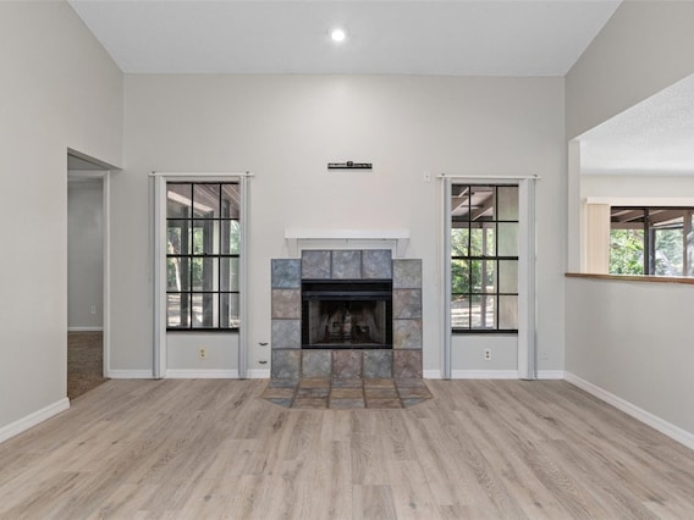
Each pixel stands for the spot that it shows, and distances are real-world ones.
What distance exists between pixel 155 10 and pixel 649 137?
180 inches

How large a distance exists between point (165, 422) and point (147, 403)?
54cm

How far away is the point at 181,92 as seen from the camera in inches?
165

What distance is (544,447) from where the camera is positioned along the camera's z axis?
2599 mm

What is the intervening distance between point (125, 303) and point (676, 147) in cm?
588

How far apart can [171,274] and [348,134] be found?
2.28m

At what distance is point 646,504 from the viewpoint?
1.99 meters

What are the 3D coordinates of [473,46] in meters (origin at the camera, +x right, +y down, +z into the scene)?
(1.16, -1.95, 3.83)

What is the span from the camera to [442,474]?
7.46 ft

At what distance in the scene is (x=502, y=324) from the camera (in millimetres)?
4290

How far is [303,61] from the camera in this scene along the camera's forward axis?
4.02 meters

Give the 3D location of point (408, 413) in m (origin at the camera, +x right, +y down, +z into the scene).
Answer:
(0.47, 1.17, 3.21)

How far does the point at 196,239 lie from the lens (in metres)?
4.32

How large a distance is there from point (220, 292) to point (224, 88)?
2.05 m

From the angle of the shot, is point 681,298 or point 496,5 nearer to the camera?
point 681,298

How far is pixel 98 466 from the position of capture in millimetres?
2382

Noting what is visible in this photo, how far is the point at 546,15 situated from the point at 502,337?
294cm

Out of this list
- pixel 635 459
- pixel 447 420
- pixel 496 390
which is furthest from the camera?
pixel 496 390

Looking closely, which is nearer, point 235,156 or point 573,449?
point 573,449

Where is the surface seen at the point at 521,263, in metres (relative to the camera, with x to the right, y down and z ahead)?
(1.77, 0.03, 4.25)

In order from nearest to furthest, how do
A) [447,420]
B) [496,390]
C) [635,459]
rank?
[635,459]
[447,420]
[496,390]

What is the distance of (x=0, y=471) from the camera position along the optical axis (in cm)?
233

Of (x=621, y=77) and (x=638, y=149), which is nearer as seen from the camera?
(x=621, y=77)
